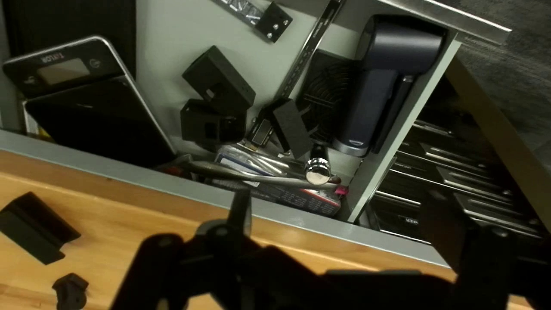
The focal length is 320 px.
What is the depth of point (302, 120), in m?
0.442
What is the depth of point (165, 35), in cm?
39.8
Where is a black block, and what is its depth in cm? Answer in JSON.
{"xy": [211, 74], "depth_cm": 37.4}
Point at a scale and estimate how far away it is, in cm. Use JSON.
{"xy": [71, 78], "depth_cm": 39.4}
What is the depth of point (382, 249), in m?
0.418
